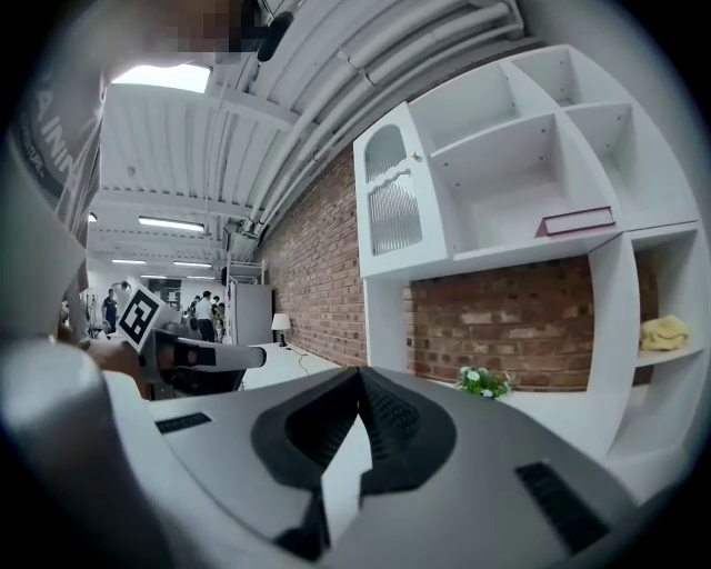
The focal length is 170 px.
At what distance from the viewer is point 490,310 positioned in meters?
0.517

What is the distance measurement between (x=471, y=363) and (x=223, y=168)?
300.0cm

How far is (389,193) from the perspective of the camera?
50.0 cm

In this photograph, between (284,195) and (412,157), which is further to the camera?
(284,195)

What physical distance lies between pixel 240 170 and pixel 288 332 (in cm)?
217.5

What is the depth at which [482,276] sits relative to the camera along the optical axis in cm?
54.3

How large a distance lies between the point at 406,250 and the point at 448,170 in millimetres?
315

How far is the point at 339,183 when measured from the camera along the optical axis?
4.103 feet

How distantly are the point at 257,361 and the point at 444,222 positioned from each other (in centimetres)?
46.1

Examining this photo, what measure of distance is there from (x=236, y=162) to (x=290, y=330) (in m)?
2.179

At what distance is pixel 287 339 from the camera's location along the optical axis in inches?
75.49

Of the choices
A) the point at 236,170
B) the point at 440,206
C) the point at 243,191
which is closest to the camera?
the point at 440,206

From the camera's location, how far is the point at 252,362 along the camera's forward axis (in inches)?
6.59

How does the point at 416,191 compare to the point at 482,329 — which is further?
the point at 482,329

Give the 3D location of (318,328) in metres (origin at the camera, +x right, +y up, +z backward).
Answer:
(-0.338, -0.365, -1.364)

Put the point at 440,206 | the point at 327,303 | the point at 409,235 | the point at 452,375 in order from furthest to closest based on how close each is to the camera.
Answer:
the point at 327,303 → the point at 452,375 → the point at 409,235 → the point at 440,206

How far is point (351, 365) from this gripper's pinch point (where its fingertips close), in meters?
1.049

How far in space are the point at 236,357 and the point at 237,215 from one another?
318.7 cm

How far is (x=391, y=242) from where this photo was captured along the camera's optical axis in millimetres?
490

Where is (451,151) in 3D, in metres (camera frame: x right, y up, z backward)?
(0.262, 0.376, -0.363)

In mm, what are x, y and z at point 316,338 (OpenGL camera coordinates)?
(-366, -462, -1387)

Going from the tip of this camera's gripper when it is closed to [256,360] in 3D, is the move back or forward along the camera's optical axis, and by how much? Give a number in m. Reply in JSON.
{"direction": "forward", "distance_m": 0.064}

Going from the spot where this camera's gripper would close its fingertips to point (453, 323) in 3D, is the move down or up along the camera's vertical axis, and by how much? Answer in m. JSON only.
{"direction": "down", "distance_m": 0.105}

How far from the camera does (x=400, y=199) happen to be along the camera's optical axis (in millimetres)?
469

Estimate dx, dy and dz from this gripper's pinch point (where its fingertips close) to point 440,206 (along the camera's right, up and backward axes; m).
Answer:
(0.214, 0.252, -0.271)

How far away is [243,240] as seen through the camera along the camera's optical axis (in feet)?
9.974
